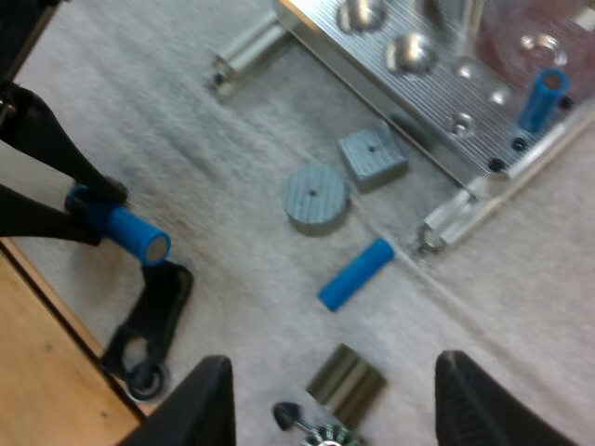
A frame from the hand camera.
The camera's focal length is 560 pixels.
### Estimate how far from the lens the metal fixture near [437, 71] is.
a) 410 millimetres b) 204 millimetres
a

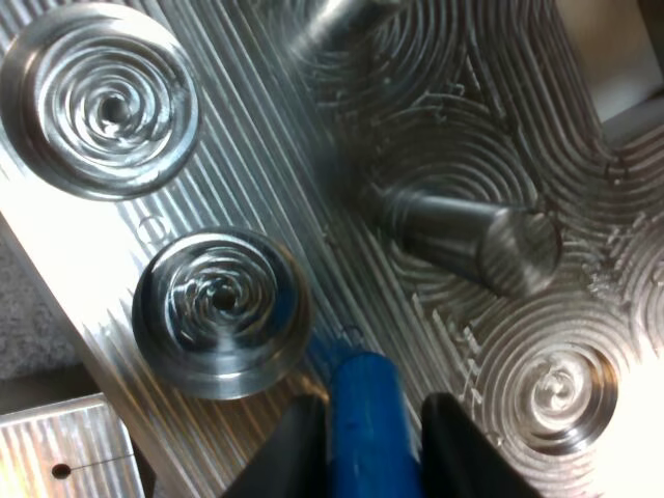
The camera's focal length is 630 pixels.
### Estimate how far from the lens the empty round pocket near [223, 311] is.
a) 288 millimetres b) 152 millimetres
b

